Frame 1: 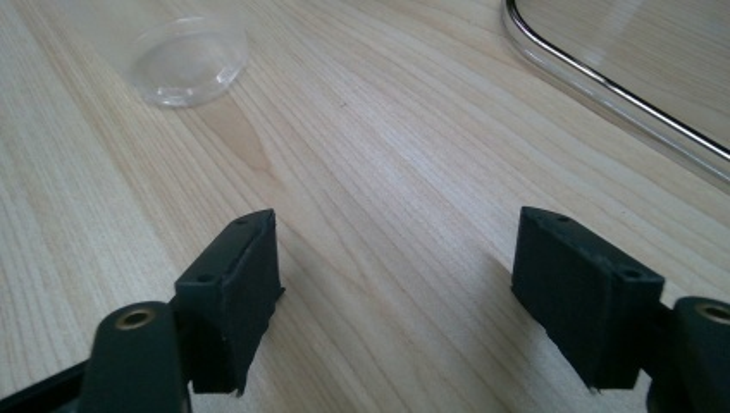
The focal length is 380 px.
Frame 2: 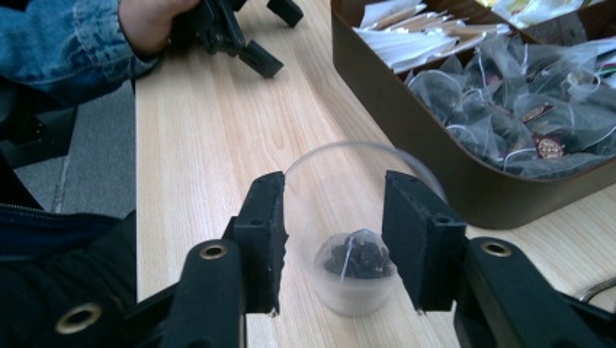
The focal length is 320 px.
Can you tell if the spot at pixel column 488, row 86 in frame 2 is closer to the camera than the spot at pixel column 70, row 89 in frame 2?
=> Yes.
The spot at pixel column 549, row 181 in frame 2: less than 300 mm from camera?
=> Yes.
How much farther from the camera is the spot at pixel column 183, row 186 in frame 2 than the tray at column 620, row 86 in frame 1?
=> 127 mm.
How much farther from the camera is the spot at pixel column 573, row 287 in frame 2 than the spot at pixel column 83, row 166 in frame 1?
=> 63 mm.
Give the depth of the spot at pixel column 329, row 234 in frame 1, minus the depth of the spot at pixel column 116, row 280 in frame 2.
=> -179 mm.
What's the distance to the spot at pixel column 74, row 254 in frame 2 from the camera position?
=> Approximately 320 mm.
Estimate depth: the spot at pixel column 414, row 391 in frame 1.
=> Approximately 92 mm.
